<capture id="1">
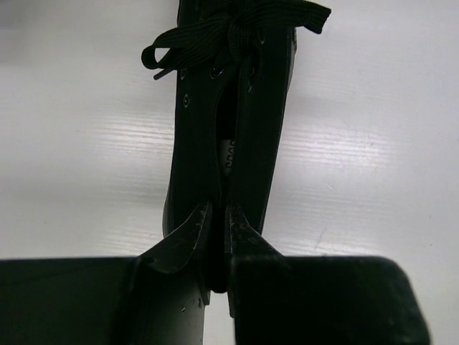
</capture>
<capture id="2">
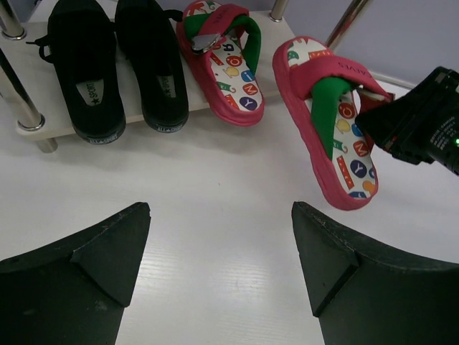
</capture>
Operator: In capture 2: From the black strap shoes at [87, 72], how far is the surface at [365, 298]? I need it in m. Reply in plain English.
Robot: Roughly 0.408 m in a straight line.
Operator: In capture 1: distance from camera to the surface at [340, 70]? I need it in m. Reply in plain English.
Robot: 0.266 m from the camera.
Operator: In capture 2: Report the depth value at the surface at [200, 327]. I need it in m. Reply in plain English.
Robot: That's 0.367 m.
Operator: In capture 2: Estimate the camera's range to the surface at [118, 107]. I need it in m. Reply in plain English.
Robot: About 0.354 m.
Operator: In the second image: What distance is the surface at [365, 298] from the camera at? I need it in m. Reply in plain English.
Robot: Its depth is about 0.072 m.
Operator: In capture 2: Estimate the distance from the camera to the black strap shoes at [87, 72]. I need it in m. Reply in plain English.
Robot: Its depth is about 0.367 m.
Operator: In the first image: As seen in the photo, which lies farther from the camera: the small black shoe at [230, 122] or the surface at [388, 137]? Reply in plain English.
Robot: The surface at [388, 137] is the more distant one.
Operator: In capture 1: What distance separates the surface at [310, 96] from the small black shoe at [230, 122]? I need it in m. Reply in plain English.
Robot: 0.161 m
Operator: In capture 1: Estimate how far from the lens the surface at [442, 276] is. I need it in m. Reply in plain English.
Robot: Close to 0.273 m.
